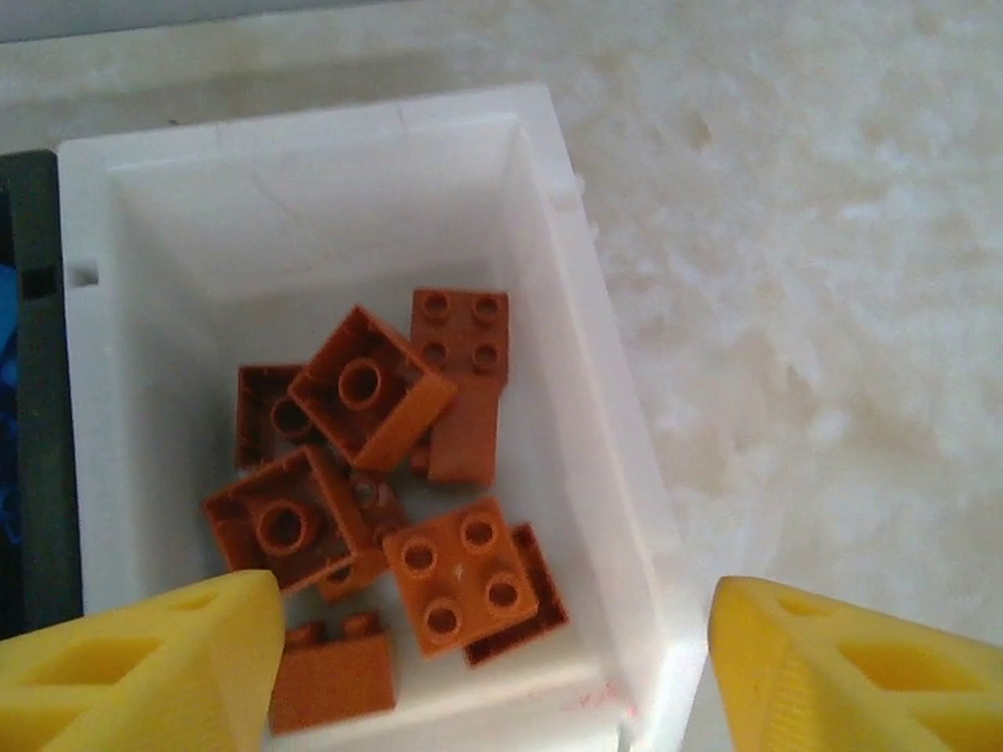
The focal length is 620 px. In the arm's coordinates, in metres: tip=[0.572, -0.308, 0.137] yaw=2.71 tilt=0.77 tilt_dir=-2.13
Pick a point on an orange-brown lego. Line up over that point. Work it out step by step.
Orange-brown lego: pixel (458, 571)
Going straight down, the gripper lands at: (464, 594)
Gap right in the image ≈ -0.003 m
Gap up in the image ≈ 0.005 m
Image right, in the arm's axes = (cos(yaw), sin(yaw)) = (cos(2.71), sin(2.71)) = (-0.908, 0.418)
Image up, in the arm's axes = (-sin(yaw), cos(yaw)) = (-0.418, -0.908)
Move = gap right * image right + gap up * image up = -0.003 * (-0.908, 0.418) + 0.005 * (-0.418, -0.908) = (0.001, -0.006) m
Goal = tip + move = (0.572, -0.308) + (0.001, -0.006) = (0.573, -0.314) m
Length of the move = sqrt(0.001^2 + (-0.006)^2) = 0.006 m
Already lined up (within 0.02 m)? 0.006 < 0.02, so yes
